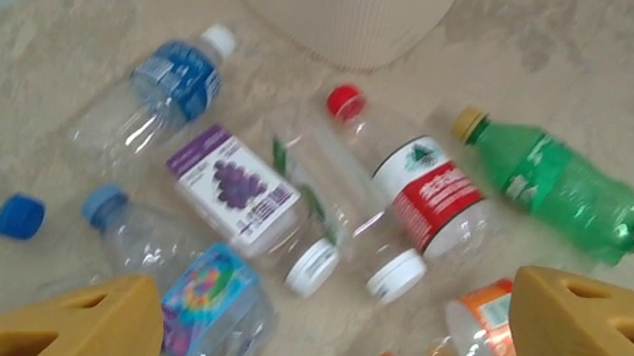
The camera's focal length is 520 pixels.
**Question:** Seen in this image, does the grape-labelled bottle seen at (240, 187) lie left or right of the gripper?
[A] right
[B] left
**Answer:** [B]

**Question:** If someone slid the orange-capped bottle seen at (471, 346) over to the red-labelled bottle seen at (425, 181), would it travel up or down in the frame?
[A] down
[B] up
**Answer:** [B]

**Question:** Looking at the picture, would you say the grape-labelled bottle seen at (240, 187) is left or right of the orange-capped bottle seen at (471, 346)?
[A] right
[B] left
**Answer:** [B]

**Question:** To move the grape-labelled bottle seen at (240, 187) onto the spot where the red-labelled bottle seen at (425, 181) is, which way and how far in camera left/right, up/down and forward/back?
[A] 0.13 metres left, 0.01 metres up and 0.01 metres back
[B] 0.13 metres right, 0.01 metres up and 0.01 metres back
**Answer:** [B]

